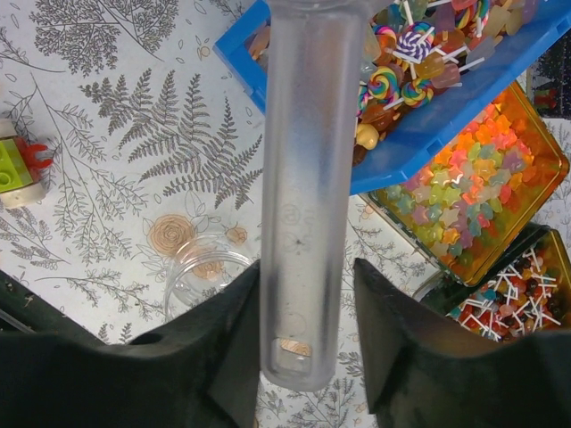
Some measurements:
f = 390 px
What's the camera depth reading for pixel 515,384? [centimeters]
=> That's 3.4 cm.
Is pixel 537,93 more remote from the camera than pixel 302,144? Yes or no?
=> yes
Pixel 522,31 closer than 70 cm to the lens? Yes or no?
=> yes
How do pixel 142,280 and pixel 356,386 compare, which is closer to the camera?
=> Should be pixel 142,280.
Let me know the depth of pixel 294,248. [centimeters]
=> Maybe 11.9 cm.
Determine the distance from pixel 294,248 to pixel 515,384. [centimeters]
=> The distance is about 8.8 cm.
